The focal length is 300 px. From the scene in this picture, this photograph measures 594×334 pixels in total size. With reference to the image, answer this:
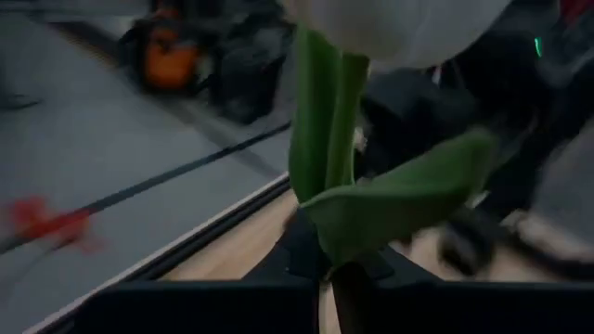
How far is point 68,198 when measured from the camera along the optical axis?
1.568m

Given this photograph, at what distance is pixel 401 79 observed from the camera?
7.79 inches

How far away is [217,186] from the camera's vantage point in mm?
1900

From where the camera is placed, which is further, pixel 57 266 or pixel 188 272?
pixel 57 266

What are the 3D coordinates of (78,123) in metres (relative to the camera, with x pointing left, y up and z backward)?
(1.555, 0.324, -2.095)

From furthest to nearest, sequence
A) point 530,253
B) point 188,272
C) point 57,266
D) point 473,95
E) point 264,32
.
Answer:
point 264,32
point 57,266
point 530,253
point 188,272
point 473,95

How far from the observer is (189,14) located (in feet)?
10.967

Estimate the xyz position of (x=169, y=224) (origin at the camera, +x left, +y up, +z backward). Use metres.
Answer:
(0.682, -0.285, -1.574)

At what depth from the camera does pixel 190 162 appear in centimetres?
202.1

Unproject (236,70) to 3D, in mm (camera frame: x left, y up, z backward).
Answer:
(496, 788, -2365)

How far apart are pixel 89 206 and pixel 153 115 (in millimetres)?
1053

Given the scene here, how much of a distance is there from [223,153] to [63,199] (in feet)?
3.196

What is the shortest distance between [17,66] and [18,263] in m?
2.126

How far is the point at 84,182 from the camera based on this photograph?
1.681 meters

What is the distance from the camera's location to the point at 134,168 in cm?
186.0

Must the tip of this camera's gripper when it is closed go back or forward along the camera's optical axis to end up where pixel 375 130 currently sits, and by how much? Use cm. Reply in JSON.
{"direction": "forward", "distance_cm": 12.0}

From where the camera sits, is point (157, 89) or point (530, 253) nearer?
point (530, 253)

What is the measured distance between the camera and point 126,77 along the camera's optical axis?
282.3 cm

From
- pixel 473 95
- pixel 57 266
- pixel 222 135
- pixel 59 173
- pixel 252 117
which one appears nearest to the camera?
pixel 473 95

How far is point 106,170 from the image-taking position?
179.1 cm

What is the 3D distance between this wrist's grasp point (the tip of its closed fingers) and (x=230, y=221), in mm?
428

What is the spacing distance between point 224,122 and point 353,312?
261.6 cm

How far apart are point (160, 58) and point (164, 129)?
0.731 metres

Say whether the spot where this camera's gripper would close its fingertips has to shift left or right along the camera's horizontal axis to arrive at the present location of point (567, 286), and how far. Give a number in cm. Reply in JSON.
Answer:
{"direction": "right", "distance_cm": 2.2}

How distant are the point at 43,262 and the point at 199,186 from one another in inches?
31.78

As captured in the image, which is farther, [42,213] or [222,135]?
[222,135]

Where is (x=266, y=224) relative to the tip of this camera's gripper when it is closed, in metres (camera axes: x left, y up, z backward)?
(0.068, -0.080, -0.431)
